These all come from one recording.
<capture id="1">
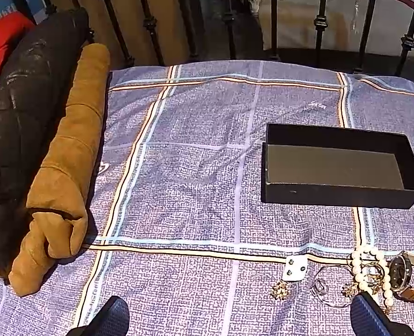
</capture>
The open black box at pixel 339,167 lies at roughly 0.35 meters from the camera.
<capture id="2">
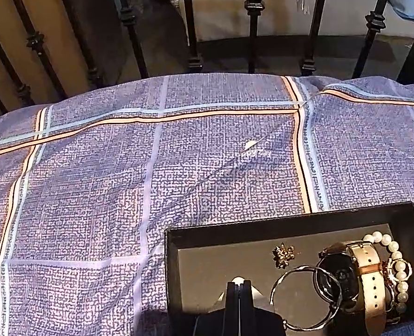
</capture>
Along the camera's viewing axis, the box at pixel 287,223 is 0.19 meters out.
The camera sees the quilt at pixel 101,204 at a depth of 0.25 meters.
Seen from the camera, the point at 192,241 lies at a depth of 0.21 meters.
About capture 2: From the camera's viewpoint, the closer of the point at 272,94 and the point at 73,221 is the point at 73,221.
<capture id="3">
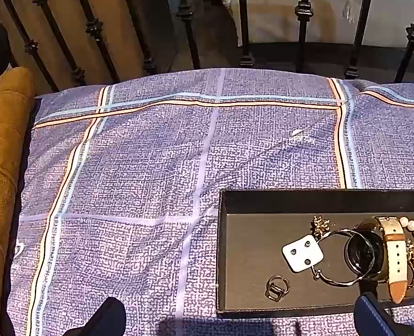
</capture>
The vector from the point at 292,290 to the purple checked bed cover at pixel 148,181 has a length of 0.17 meters.
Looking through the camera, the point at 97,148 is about 0.33 meters away.
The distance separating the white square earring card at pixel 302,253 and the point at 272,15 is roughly 0.90 meters.
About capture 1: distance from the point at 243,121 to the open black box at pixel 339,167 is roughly 0.16 meters
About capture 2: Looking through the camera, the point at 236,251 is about 0.22 meters away.
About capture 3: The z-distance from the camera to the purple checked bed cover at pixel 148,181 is 0.29 meters.
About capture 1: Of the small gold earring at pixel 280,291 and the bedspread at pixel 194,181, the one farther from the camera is the bedspread.
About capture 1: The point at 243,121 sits 0.42 meters from the camera.
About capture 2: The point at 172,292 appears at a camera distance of 0.18 meters.
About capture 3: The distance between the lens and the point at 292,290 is 0.21 meters.
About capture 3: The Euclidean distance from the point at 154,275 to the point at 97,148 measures 0.18 meters.
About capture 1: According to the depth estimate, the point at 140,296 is 0.28 meters from the camera.
